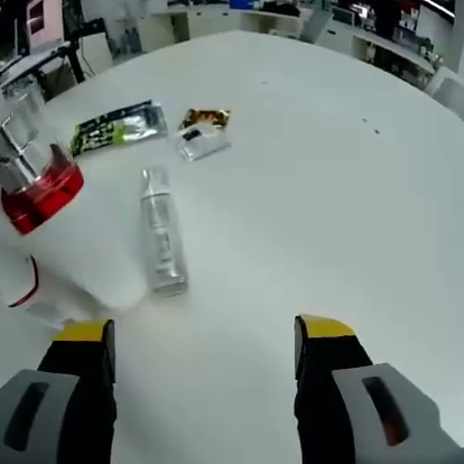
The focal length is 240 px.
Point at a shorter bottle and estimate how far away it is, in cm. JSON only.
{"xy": [164, 243], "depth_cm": 17.6}
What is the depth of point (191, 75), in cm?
45.1
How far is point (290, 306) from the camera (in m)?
0.165
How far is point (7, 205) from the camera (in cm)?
7.6
